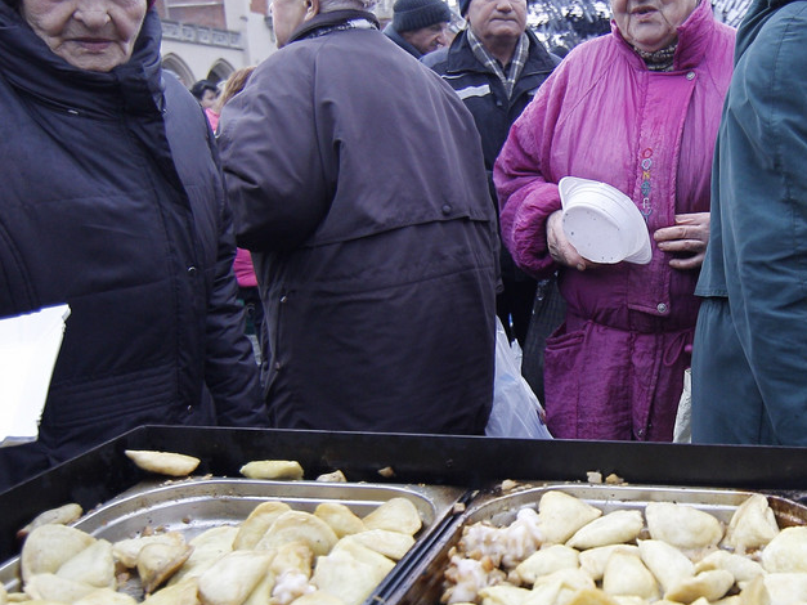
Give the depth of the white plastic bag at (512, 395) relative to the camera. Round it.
6 feet
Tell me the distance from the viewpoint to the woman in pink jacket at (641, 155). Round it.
5 feet
